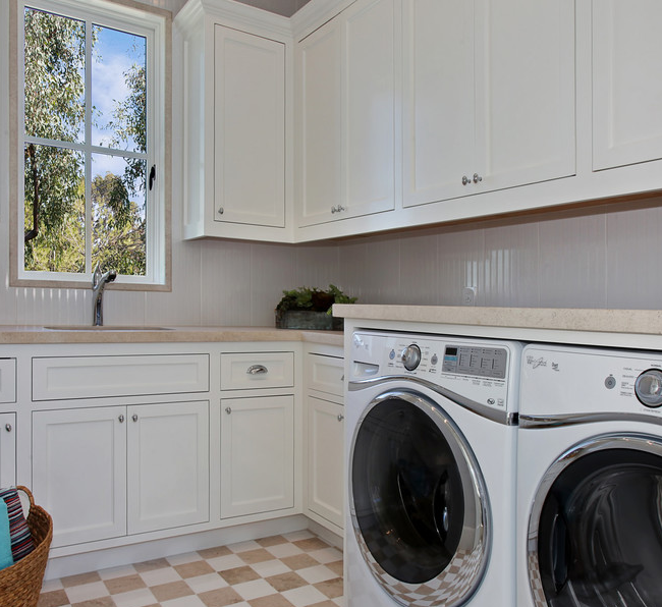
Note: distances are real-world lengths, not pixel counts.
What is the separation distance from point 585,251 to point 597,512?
1.28 m

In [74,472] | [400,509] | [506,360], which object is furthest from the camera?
[74,472]

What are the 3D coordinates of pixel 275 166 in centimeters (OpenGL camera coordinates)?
(-28, 66, -308)

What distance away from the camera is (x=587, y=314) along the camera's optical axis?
1236 mm

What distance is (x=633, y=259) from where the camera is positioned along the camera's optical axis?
212 centimetres

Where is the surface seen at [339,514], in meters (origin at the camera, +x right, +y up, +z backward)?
(0.03, -0.83, -2.42)

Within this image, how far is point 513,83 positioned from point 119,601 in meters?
2.11

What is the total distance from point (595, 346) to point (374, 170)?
5.22ft

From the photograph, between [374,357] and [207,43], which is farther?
[207,43]

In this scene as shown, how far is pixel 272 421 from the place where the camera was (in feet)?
8.57

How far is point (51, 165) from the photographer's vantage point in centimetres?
280

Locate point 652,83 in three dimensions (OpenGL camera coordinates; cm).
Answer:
(80, 55, -173)

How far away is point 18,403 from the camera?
6.62 feet

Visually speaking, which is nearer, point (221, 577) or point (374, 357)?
point (374, 357)

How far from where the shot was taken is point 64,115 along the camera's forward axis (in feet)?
9.38

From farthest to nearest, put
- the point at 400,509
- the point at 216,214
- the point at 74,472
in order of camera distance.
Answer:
1. the point at 216,214
2. the point at 74,472
3. the point at 400,509

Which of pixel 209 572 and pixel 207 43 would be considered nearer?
pixel 209 572

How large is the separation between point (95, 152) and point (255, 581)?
2.06 m

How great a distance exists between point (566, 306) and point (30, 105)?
7.83 ft

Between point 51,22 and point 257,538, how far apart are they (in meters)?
2.48

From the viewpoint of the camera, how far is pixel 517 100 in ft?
6.81

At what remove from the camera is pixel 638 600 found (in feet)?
3.63

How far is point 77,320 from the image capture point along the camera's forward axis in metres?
2.73
